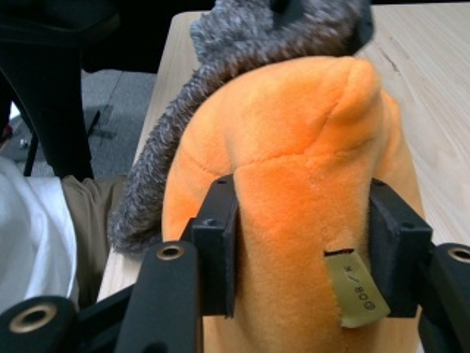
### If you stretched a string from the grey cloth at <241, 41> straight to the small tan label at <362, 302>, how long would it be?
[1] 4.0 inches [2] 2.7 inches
1

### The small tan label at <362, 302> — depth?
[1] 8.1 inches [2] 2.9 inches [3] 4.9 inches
2

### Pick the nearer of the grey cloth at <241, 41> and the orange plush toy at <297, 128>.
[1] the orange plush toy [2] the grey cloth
1

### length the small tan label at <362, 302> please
0.7 inches

